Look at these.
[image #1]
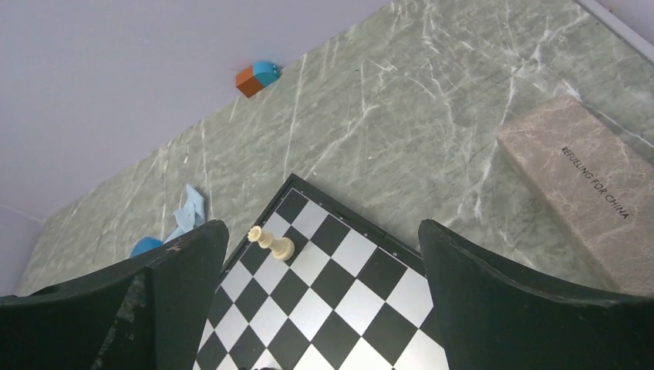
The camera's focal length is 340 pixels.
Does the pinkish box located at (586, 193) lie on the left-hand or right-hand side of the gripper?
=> Right
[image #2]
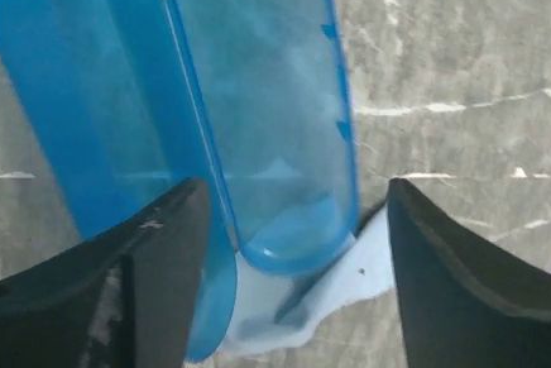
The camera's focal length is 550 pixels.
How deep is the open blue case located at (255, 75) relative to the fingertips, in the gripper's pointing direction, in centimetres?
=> Approx. 7.9 centimeters
